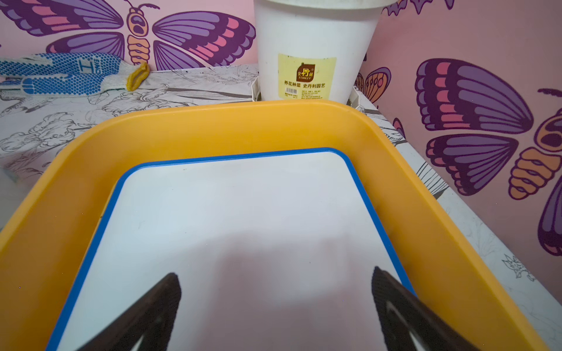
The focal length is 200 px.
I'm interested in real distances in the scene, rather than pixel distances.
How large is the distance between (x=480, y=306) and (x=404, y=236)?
4.9 cm

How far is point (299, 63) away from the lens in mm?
213

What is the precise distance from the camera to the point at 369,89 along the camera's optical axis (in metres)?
0.410

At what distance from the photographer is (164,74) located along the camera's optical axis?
1.189 feet

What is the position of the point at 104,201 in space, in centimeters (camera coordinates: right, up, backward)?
(-14.2, -2.3, -16.4)

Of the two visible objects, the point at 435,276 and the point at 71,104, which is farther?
the point at 71,104

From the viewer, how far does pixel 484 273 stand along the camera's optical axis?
0.335 feet

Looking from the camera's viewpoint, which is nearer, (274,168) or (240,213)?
(240,213)

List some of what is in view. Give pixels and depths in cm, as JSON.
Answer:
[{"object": "shallow yellow-orange plastic storage box", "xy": [212, 122], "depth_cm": 18.6}]

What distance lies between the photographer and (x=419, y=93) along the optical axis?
0.991ft

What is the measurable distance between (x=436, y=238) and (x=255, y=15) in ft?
0.828

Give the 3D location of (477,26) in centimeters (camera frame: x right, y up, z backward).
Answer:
(22.7, 15.2, -22.1)

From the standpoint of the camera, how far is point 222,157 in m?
0.192

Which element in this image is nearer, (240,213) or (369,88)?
(240,213)

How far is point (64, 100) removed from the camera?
302 millimetres

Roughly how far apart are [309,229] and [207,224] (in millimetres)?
79

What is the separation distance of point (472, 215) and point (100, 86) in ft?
1.717

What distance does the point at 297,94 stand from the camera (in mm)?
239
